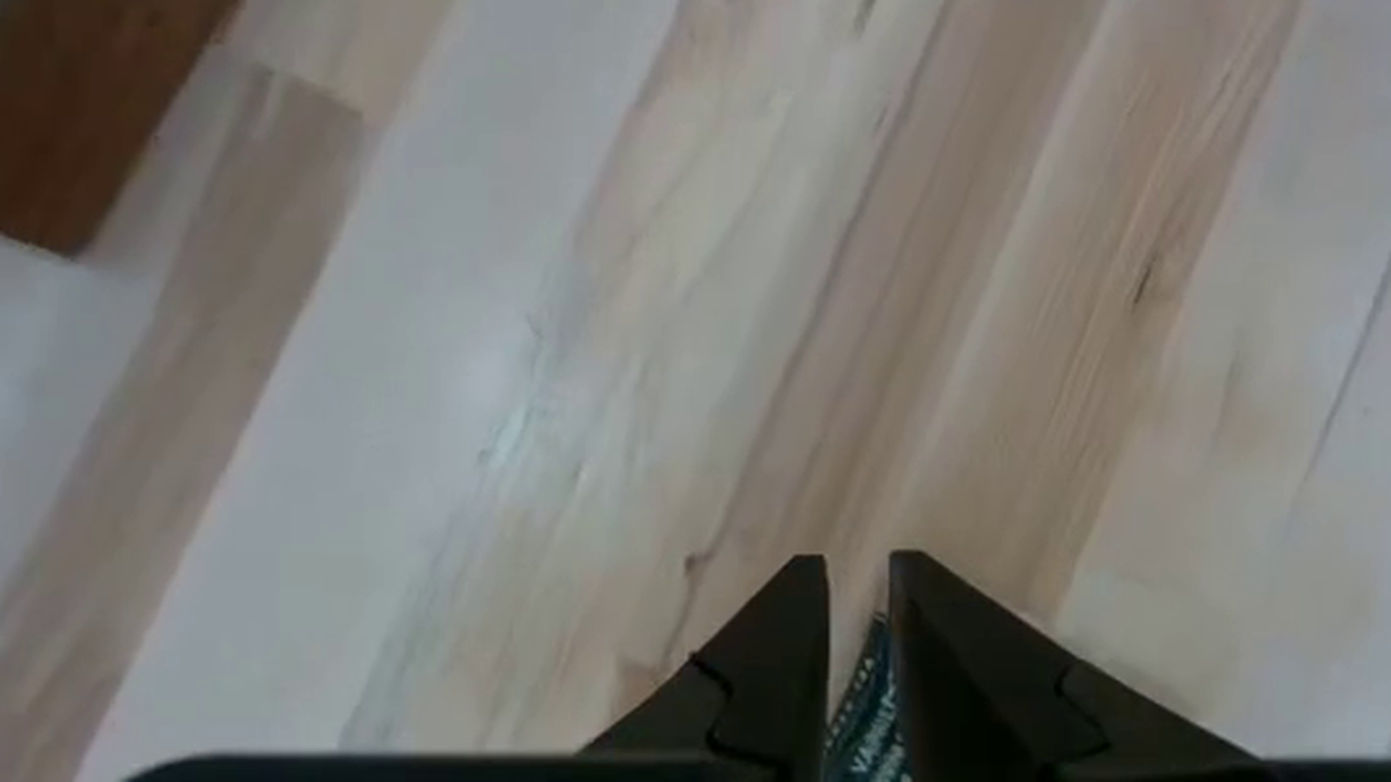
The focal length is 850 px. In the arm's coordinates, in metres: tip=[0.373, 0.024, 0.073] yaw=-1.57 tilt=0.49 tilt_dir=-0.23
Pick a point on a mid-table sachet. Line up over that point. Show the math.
Mid-table sachet: pixel (866, 744)
Spot straight below the gripper: (794, 581)
Error right in the picture ~ 0.016 m
Error up in the picture ~ -0.035 m
Picture right, in the arm's axes = (cos(yaw), sin(yaw)) = (cos(-1.57), sin(-1.57)) = (0.001, -1.000)
Picture up, in the arm's axes = (-sin(yaw), cos(yaw)) = (1.000, 0.001)
Move = error right * picture right + error up * picture up = 0.016 * (0.001, -1.000) + (-0.035) * (1.000, 0.001) = (-0.035, -0.016) m
Target = tip + move = (0.373, 0.024) + (-0.035, -0.016) = (0.338, 0.008) m
Length of the move = sqrt((-0.035)**2 + (-0.016)**2) = 0.038 m
Lined up already (within 0.02 m)? 0.038 >= 0.02, so no
